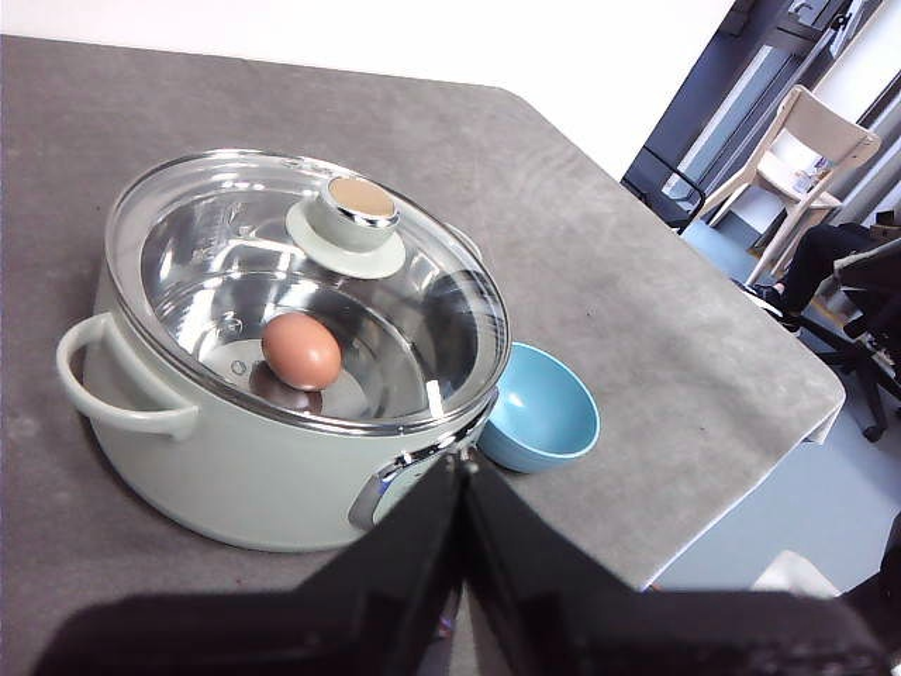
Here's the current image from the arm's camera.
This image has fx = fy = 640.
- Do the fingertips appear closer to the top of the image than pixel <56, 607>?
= yes
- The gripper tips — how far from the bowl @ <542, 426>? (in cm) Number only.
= 42.0
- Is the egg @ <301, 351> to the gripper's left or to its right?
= left
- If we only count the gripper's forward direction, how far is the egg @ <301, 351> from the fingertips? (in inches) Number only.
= 10.1
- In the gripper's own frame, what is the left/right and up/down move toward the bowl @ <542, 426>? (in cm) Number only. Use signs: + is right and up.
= (7.0, -18.8)
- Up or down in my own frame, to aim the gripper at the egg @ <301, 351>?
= down
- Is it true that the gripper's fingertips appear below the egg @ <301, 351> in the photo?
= yes
